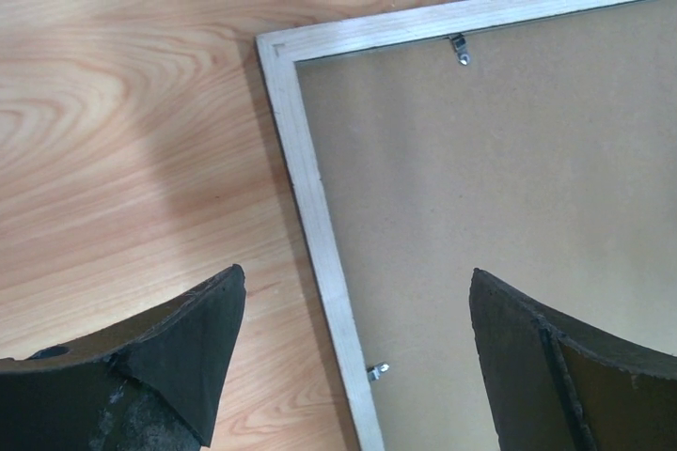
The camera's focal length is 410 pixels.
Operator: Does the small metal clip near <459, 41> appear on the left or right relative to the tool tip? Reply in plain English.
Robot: That's right.
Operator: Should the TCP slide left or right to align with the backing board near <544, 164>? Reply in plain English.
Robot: The answer is right.
